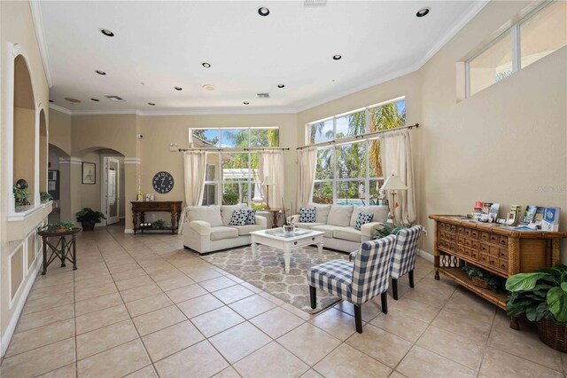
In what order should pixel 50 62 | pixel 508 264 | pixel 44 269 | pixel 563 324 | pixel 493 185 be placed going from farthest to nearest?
pixel 50 62 → pixel 44 269 → pixel 493 185 → pixel 508 264 → pixel 563 324

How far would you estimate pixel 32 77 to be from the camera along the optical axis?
9.45 ft

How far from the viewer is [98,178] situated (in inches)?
312

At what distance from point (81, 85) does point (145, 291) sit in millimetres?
4779

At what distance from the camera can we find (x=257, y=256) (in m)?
4.30

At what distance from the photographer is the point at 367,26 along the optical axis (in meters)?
3.29

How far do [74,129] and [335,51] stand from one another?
7057mm

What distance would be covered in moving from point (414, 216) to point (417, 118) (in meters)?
1.78

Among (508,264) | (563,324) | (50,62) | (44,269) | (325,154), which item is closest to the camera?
(563,324)

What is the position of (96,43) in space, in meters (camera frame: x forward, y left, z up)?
(3.63, 2.81, 2.19)

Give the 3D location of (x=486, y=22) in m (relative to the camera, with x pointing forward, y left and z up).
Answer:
(2.91, -2.45, 2.00)

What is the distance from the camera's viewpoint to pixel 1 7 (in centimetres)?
184

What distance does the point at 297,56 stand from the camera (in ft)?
13.3

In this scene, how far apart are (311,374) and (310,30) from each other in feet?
12.7

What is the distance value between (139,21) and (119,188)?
7.18m

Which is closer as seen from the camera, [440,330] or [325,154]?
[440,330]

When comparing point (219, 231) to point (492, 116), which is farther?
point (219, 231)

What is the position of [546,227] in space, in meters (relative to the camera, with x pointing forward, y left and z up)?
(2.10, -2.28, -0.33)

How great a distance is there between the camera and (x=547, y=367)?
167 cm

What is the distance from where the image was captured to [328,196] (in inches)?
241

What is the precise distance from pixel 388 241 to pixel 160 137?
6.68 meters

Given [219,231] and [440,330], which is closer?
[440,330]

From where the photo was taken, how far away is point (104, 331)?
2104 mm
